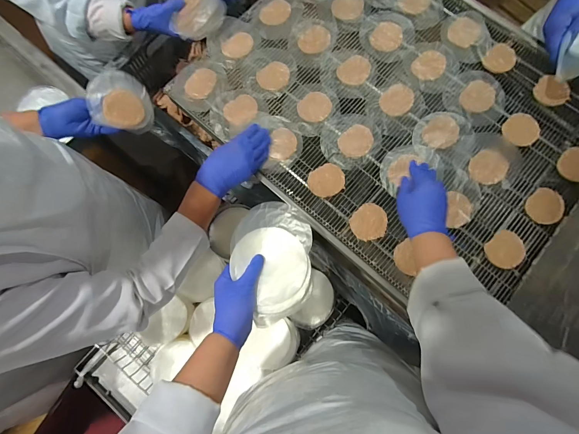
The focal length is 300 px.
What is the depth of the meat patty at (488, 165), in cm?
59.8
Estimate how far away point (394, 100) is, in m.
0.636
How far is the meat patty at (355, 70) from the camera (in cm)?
65.4
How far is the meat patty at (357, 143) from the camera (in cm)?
61.8
